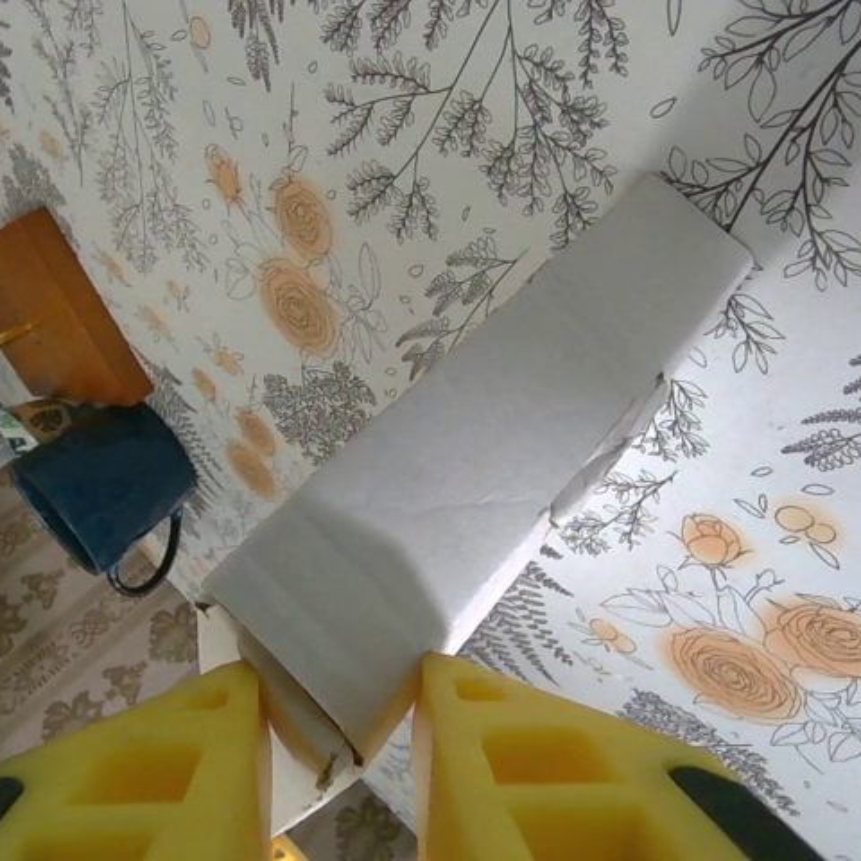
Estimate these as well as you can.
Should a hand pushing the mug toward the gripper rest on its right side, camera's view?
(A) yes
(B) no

B

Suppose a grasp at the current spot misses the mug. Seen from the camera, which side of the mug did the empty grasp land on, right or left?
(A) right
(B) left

A

